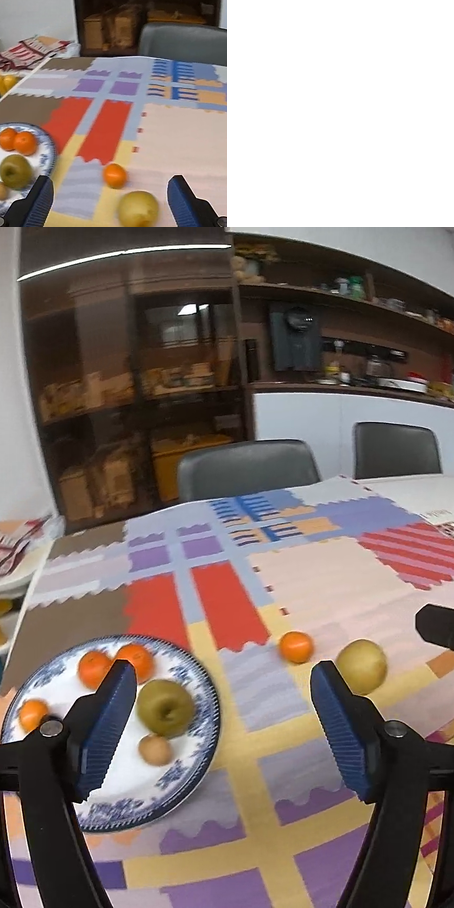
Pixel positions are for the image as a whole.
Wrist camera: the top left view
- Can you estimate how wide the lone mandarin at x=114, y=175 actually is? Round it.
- Maybe 3 centimeters.
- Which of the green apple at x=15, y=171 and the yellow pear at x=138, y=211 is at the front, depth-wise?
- The yellow pear is in front.
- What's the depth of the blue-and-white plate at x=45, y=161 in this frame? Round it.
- About 33 centimeters.
